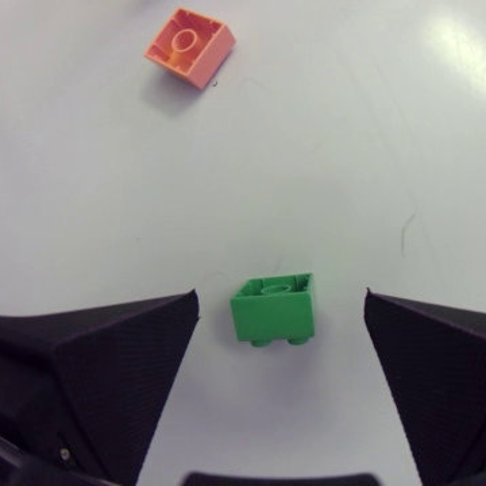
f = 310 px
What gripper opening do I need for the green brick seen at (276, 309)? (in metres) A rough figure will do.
It's about 0.03 m across.
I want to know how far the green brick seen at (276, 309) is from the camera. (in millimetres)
114 mm from the camera.
